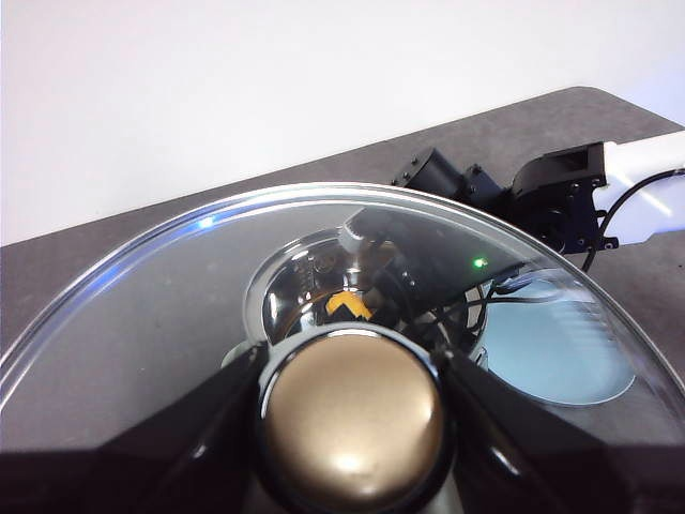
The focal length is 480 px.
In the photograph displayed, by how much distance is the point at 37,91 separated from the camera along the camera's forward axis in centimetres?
67.0

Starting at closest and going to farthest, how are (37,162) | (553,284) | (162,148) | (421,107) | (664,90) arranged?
(553,284)
(37,162)
(162,148)
(421,107)
(664,90)

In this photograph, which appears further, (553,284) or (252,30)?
(252,30)

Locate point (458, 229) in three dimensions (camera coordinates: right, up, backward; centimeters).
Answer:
(4.6, 1.2, -20.7)

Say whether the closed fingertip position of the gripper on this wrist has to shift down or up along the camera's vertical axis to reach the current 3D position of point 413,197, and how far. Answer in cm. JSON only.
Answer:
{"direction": "up", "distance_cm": 5.2}

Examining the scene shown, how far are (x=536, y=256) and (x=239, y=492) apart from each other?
148 mm

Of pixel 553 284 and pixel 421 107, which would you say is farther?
pixel 421 107

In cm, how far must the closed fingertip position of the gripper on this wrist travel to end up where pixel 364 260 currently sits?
8.2

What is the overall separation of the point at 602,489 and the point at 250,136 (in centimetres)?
86.4

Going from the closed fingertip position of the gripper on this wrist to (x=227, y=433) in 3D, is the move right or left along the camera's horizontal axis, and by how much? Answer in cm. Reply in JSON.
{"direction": "left", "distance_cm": 2.4}

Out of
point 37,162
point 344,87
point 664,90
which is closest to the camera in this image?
point 37,162

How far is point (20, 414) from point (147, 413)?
39 millimetres

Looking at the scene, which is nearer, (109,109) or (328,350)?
(328,350)

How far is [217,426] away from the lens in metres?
0.090

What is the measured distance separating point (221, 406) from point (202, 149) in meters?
0.804

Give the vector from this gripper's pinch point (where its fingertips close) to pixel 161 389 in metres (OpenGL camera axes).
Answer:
(-0.069, -0.021, -0.047)

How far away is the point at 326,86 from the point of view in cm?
86.7

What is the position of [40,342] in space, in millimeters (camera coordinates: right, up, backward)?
(-103, -28, -161)

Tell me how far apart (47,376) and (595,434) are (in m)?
0.500

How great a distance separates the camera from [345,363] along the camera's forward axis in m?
0.106

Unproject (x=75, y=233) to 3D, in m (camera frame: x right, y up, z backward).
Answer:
(-0.452, 0.039, -0.803)

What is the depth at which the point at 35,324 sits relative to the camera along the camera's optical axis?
0.531 ft

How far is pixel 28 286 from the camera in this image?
71.2 cm

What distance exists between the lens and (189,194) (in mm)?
871

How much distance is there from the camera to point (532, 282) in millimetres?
205

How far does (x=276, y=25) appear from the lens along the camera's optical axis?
2.499 feet

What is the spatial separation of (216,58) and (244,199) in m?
0.651
